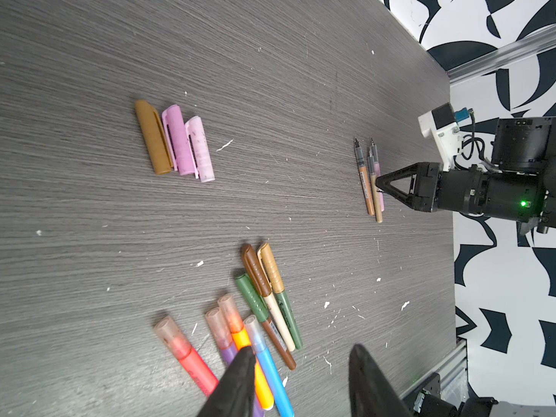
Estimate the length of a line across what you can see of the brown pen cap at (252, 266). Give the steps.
True size ≈ 5.9 cm
Edges: (243, 245), (266, 296)
Size in pixels = √((266 − 243)² + (296 − 245)²) = 56 px
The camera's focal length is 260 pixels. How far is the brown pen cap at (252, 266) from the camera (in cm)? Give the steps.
Distance from the camera = focal length × true size ÷ size in pixels = 260 × 5.9 ÷ 56 = 27.4 cm
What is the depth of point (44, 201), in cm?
18.2
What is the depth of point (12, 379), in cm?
17.0
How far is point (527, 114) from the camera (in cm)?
65.4
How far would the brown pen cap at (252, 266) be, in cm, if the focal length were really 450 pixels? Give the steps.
Distance from the camera = focal length × true size ÷ size in pixels = 450 × 5.9 ÷ 56 = 47.4 cm
